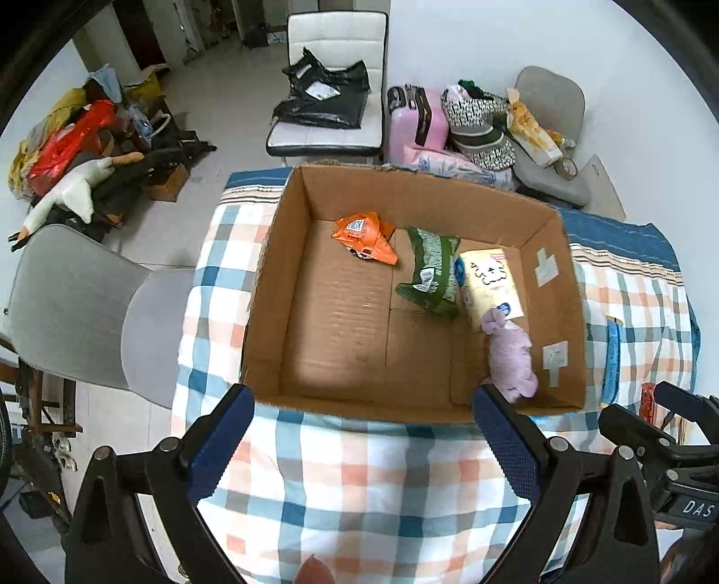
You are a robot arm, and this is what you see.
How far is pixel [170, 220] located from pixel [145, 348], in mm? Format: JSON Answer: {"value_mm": 997}
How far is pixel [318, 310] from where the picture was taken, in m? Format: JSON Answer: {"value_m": 0.332}
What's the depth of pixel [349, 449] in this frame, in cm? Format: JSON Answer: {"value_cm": 27.3}
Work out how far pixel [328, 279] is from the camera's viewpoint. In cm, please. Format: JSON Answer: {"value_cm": 34.6}
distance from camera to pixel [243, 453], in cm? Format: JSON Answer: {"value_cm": 27.5}
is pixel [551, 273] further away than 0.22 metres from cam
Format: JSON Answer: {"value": true}
